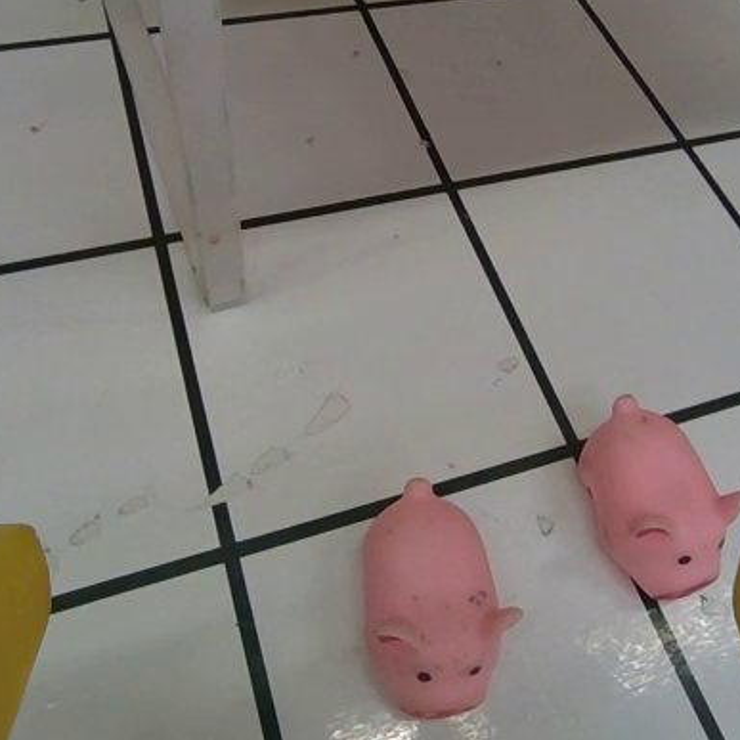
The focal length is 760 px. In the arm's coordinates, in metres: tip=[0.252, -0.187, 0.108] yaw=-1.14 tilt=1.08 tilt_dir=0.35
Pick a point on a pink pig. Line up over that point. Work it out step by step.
Pink pig: pixel (436, 624)
Where the gripper would land: (325, 681)
Error right in the picture ≈ 0.021 m
Error up in the picture ≈ 0.008 m
Picture right, in the arm's axes = (cos(yaw), sin(yaw)) = (cos(-1.14), sin(-1.14)) = (0.418, -0.909)
Picture up, in the arm's axes = (-sin(yaw), cos(yaw)) = (0.909, 0.418)
Move = error right × picture right + error up × picture up = 0.021 × (0.418, -0.909) + 0.008 × (0.909, 0.418) = (0.016, -0.016) m
Goal = tip + move = (0.252, -0.187) + (0.016, -0.016) = (0.268, -0.203) m
Length of the move = √(0.016² + (-0.016)²) = 0.023 m
Lined up to begin with (within 0.02 m)? 0.023 ≥ 0.02, so no
